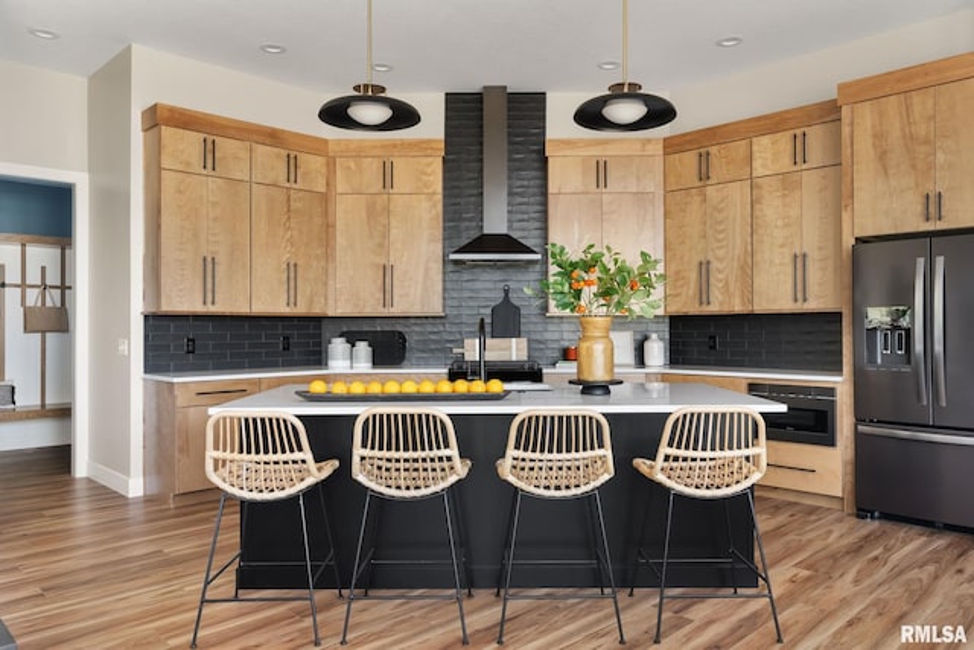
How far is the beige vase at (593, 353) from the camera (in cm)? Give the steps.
Endpoints: (596, 316), (595, 383)
Real span ≈ 31.6 cm
Span in the image = sqrt((596 - 595)^2 + (383 - 316)^2) = 67 px
Focal length ≈ 710 px
Distance from the camera = focal length * real span / span in the image = 710 * 31.6 / 67 = 334.9 cm
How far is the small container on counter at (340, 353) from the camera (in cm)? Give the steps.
Endpoints: (339, 336), (339, 370)
Real span ≈ 27.9 cm
Span in the image = 370 - 336 = 34 px
Distance from the camera = focal length * real span / span in the image = 710 * 27.9 / 34 = 582.6 cm
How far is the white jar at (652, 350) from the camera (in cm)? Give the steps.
Endpoints: (654, 333), (654, 367)
Real span ≈ 28.8 cm
Span in the image = 367 - 333 = 34 px
Distance from the camera = focal length * real span / span in the image = 710 * 28.8 / 34 = 601.4 cm
